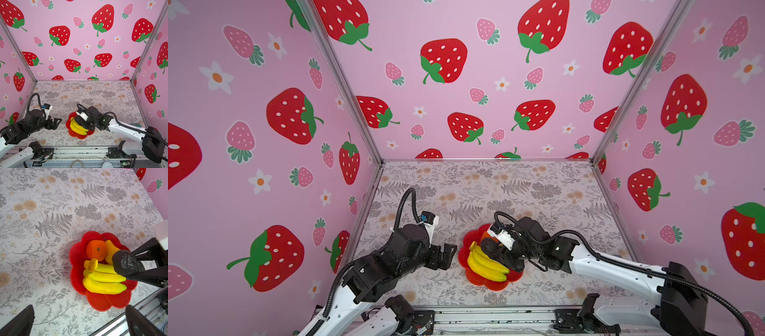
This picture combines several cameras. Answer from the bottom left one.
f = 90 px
Is the red fruit bowl at (102,303) on the left or right of the gripper as seen in the photo?
Answer: right
How far ahead, along the approach direction, is the red fruit bowl at (102,303) from the gripper fingers? [millimetres]
Answer: 130
